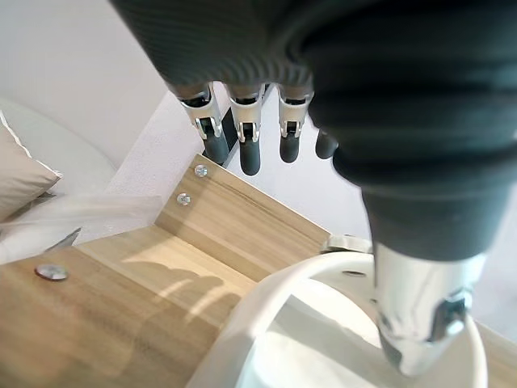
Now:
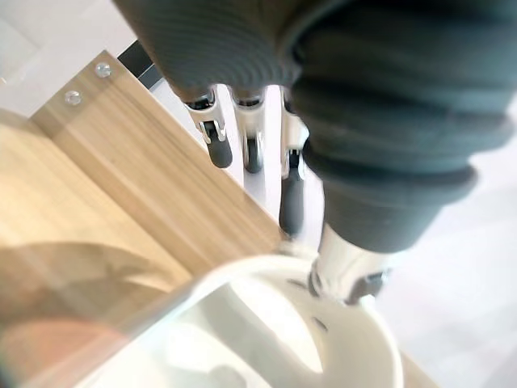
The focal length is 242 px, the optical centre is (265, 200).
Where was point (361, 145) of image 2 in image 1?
on the gripper
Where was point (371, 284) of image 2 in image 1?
on the gripper
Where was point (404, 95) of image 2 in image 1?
on the gripper
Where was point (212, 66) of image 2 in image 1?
on the gripper
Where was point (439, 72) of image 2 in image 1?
on the gripper
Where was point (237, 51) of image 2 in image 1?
on the gripper
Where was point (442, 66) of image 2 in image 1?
on the gripper
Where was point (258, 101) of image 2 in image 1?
on the gripper
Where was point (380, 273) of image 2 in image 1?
on the gripper
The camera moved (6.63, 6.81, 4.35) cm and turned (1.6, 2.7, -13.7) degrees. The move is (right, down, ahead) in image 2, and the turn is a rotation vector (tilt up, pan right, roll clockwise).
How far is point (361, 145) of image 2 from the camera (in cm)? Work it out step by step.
In image 1: it moves with the camera, so can't triangulate
Depth ≈ 5.5 cm
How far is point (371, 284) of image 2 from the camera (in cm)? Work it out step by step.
In image 1: it moves with the camera, so can't triangulate
Depth ≈ 7.7 cm
